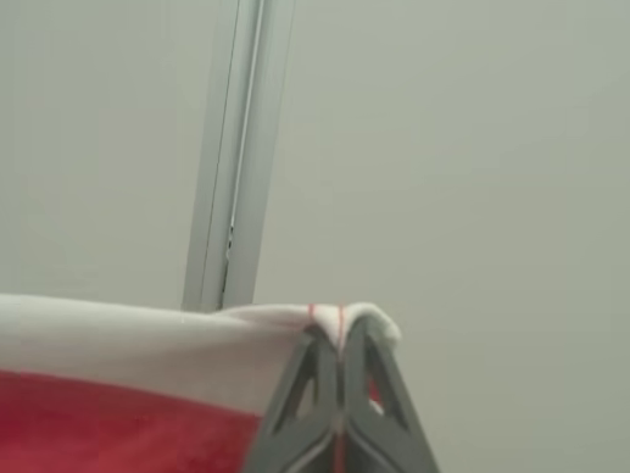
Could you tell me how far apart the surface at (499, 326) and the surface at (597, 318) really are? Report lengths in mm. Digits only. 92
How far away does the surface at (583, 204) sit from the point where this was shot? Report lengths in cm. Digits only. 56
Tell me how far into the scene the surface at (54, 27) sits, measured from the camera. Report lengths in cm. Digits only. 64
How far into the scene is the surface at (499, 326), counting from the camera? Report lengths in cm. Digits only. 57
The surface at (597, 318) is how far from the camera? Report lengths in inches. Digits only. 22
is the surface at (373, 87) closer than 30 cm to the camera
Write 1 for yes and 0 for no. 0
